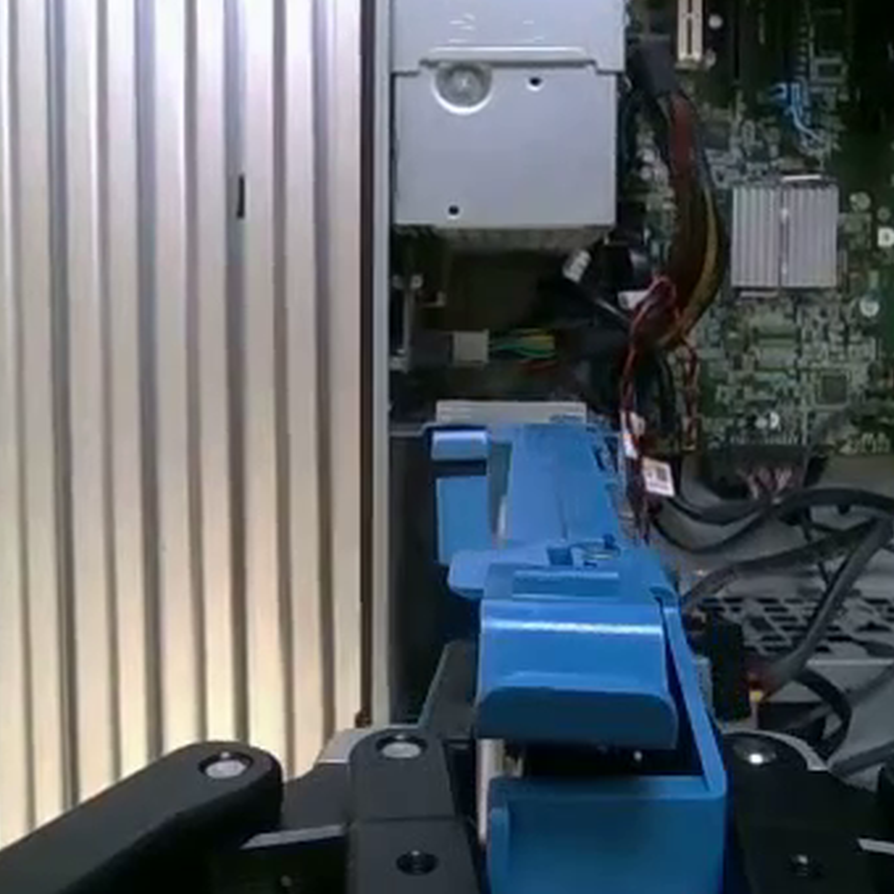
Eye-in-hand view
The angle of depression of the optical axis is 83 degrees.
